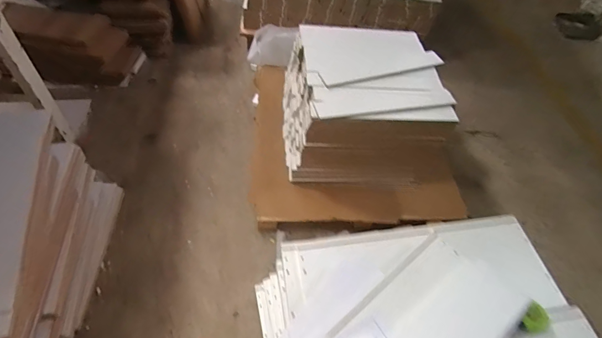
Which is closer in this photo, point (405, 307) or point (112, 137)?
point (405, 307)

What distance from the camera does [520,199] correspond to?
77.37 inches

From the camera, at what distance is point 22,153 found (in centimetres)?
110.4

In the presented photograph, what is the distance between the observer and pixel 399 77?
1461 millimetres

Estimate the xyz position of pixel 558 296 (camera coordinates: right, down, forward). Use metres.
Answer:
(0.603, 0.301, 0.820)

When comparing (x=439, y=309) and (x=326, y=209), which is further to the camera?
(x=326, y=209)

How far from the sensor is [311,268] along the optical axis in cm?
81.2

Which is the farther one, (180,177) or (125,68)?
(125,68)

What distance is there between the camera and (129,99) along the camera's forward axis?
6.963 ft

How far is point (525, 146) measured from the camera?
1994mm

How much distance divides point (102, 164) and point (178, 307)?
0.891m

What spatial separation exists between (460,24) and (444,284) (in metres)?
2.252

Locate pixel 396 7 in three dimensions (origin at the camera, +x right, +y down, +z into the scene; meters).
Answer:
(0.575, -0.974, 2.104)

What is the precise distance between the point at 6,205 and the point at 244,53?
168.9 centimetres

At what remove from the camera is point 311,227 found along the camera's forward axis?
147.9 cm

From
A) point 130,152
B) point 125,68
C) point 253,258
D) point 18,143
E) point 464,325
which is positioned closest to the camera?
point 464,325

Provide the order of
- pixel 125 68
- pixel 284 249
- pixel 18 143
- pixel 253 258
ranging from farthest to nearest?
1. pixel 125 68
2. pixel 253 258
3. pixel 18 143
4. pixel 284 249

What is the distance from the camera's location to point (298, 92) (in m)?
1.654

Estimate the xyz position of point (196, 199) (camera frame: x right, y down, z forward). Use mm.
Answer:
(-494, 143, 1654)

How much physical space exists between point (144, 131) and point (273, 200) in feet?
3.125

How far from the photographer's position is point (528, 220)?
1934 mm

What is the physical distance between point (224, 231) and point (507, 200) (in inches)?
62.96

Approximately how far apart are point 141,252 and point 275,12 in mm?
1579
